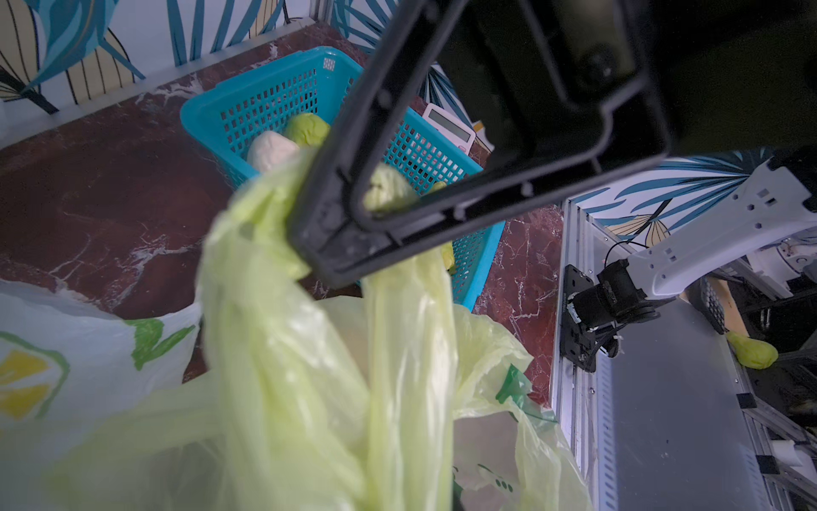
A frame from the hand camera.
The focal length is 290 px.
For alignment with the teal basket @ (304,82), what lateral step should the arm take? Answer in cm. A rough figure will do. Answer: Roughly 15 cm to the left for the teal basket @ (304,82).
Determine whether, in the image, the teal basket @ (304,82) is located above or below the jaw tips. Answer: In the image, the teal basket @ (304,82) is above the jaw tips.
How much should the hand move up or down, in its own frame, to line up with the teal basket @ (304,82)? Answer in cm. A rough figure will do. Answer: The up/down move of the end effector in its own frame that lines it up with the teal basket @ (304,82) is 11 cm up.
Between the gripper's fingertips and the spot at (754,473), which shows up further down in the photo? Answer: In the photo, the spot at (754,473) appears further down.
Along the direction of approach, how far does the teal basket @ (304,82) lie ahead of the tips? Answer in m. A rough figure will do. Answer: That'd be 0.40 m.
